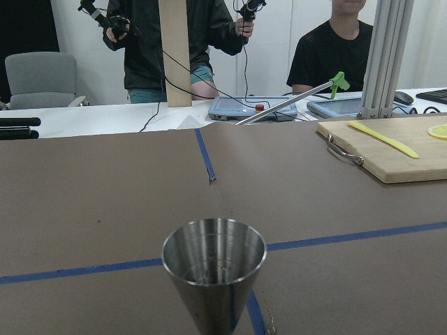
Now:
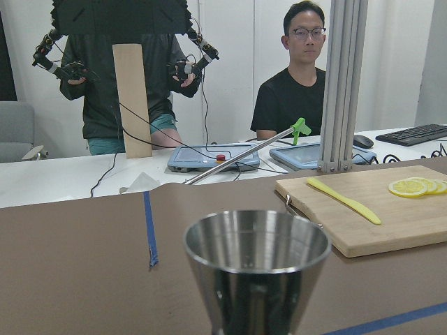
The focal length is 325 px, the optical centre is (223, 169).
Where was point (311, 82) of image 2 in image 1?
[352, 35]
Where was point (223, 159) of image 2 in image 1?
[262, 109]
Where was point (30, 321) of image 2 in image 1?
[119, 212]
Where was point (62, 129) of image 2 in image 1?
[101, 81]
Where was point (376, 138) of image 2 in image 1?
[417, 96]
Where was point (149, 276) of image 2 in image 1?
[210, 187]
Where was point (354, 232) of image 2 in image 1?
[392, 162]
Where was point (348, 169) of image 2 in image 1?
[389, 116]
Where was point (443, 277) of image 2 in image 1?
out of view
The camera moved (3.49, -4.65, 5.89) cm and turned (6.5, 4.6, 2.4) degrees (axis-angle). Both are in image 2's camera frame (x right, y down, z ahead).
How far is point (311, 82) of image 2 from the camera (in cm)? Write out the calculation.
In image 1: (352, 35)
Lens distortion: small
Corrected for the turn = (352, 35) rotated by (-6.5, -4.6, -2.4) degrees = (314, 75)
Disparity in y = 75 - 82 = -7 px, too small to triangulate
Depth by eye ≈ 153.9 cm
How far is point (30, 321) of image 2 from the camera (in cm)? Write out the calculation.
In image 1: (119, 212)
Lens distortion: small
Corrected for the turn = (119, 212) rotated by (-6.5, -4.6, -2.4) degrees = (89, 257)
Disparity in y = 257 - 321 = -64 px
Pixels from centre = 257 - 169 = 88 px
Depth = (focal length * move down - pixels from centre * move ahead) / disparity = (325 * (-4.65) - 88 * 5.89) / (-64) = (-1511.25 - 518.32) / (-64) = -2029.57 / (-64) = 31.7 cm
